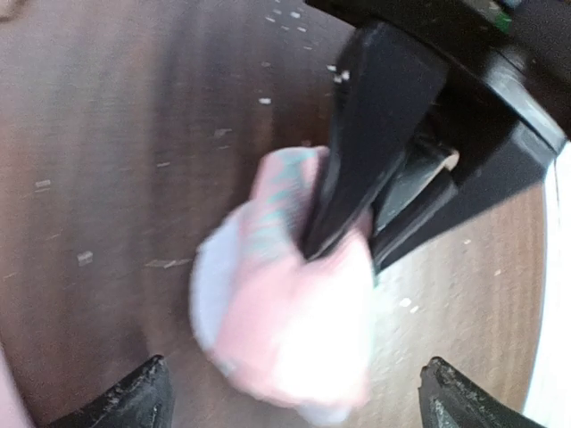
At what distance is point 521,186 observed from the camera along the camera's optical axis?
67 mm

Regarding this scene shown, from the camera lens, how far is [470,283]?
151 mm

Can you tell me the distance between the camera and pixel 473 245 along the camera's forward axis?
5.99 inches

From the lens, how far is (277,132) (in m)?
0.138

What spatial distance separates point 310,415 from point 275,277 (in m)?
0.091

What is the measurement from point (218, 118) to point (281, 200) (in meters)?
0.056

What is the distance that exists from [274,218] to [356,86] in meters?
0.060

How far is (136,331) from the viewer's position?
0.123 metres

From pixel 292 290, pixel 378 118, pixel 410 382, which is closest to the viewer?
pixel 378 118

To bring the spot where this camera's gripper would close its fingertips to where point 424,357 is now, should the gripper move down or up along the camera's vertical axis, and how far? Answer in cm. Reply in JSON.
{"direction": "down", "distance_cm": 2.1}

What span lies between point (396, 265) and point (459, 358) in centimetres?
7.5

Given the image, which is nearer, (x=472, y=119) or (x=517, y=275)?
(x=472, y=119)

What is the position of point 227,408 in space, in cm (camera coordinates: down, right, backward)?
(9.2, -3.2, -12.7)

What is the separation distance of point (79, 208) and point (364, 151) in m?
0.132

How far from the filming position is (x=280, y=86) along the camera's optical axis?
0.460 feet

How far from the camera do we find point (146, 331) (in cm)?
12.4

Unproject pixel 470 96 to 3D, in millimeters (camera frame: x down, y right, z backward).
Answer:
(-32, 44, -62)

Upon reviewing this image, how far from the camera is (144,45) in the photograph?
13.0cm

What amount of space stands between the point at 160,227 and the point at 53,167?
0.234ft

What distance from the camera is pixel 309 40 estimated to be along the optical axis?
14.4cm

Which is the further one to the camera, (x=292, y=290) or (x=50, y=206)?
(x=50, y=206)

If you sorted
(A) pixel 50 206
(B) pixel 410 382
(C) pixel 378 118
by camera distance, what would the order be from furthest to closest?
(B) pixel 410 382, (A) pixel 50 206, (C) pixel 378 118

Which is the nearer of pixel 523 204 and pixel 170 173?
pixel 170 173

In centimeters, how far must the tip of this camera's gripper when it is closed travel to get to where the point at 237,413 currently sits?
6.1

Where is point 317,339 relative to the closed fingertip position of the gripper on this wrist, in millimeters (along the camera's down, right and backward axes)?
(-17, 6, 6)

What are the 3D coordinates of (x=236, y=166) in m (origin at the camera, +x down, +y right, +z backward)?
(-0.026, -0.026, -0.135)

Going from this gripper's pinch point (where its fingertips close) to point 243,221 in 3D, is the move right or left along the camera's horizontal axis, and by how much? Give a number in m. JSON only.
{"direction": "left", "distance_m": 0.021}
